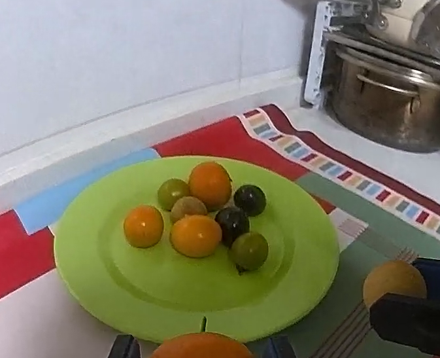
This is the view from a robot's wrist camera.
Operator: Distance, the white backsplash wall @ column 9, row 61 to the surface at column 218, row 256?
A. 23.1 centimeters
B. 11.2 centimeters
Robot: A
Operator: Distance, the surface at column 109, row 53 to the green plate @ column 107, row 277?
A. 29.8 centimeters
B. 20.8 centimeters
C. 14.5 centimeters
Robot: B
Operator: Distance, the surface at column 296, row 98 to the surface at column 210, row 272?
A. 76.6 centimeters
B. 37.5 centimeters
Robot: B
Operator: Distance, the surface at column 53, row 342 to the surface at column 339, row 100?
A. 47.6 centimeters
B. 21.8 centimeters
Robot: A
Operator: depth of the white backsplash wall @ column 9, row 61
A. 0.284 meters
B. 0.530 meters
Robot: A
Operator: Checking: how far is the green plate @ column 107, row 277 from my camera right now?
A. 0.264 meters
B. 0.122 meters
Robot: A
